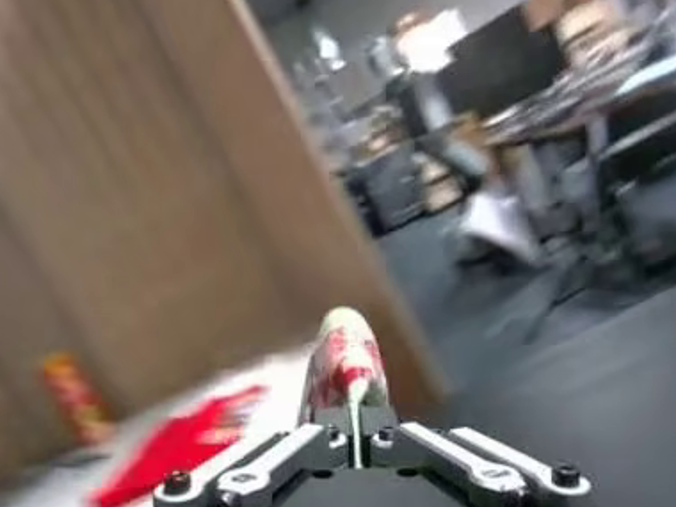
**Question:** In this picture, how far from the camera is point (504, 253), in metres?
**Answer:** 3.55 metres

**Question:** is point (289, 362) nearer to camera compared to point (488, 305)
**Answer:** Yes

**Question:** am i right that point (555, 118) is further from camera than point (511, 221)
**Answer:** No

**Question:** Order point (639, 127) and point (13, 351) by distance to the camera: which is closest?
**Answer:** Point (13, 351)

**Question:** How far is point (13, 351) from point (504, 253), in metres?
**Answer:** 2.76 metres

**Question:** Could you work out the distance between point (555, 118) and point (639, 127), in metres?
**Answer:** 1.70 metres

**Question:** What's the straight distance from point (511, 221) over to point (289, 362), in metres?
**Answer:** 2.57 metres

